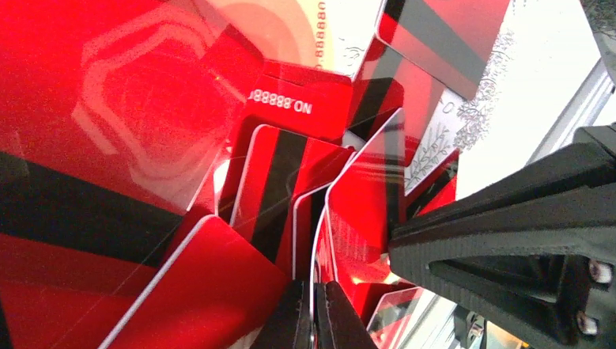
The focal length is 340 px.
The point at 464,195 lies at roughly 19.8 centimetres from the camera.
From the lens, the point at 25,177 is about 5.0 centimetres away.
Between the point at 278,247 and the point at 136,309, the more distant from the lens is the point at 278,247.
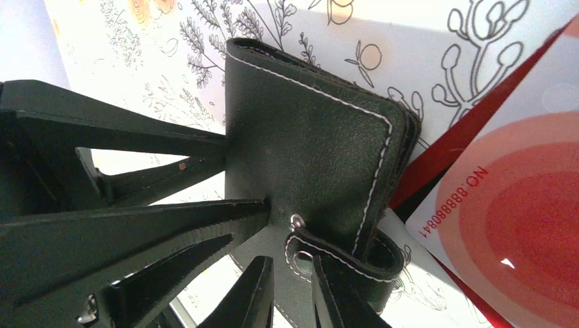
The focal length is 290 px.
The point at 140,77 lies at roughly 21.9 centimetres from the camera.
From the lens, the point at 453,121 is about 7.1 centimetres away.
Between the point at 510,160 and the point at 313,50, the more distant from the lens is the point at 313,50.
